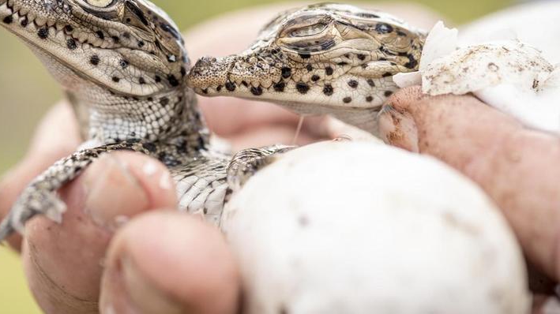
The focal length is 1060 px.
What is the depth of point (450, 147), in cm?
17.3
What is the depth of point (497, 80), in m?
0.179
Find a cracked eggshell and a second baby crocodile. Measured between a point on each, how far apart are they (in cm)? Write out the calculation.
Cracked eggshell: pixel (485, 69), depth ≈ 18.0 cm
Second baby crocodile: pixel (320, 62), depth ≈ 19.7 cm
Gap across the image ≈ 2.6 cm
Depth gap = 19.7 - 18.0 = 1.7 cm
Total distance = sqrt(gap across the image^2 + depth gap^2) = sqrt(2.6^2 + 1.7^2) = 3.1 cm
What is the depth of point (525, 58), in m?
0.184
